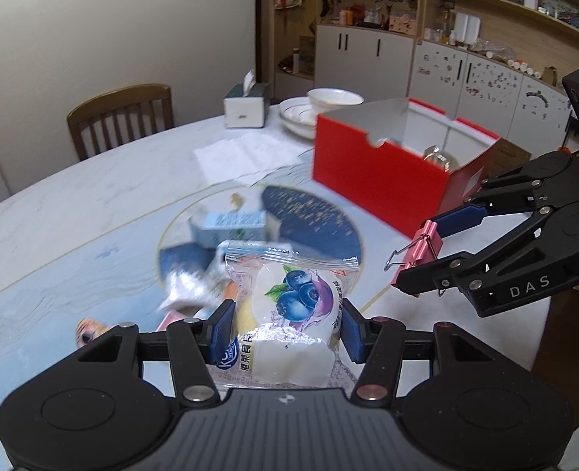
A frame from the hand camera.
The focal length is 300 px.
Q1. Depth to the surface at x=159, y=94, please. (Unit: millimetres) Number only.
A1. 996

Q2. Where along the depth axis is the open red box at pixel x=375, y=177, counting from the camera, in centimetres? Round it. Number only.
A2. 36

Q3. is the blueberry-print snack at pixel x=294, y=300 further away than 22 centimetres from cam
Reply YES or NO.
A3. NO

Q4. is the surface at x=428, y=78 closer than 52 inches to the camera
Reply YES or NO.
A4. NO

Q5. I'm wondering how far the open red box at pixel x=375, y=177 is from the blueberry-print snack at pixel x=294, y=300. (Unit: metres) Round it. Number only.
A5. 0.28

